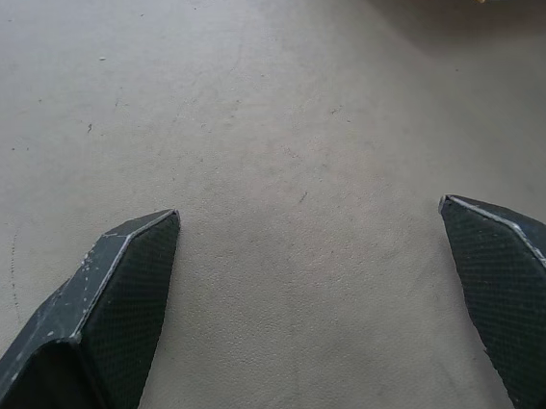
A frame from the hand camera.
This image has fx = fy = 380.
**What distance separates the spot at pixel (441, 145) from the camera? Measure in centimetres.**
12.1 cm

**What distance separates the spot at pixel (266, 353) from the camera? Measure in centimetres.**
9.0 cm

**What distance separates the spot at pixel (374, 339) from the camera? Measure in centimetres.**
9.1 cm

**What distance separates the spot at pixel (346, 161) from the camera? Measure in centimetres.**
11.8 cm

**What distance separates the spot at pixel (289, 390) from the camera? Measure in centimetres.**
8.6 cm

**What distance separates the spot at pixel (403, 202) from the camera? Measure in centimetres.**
11.1 cm

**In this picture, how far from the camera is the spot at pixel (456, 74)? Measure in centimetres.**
13.8 cm

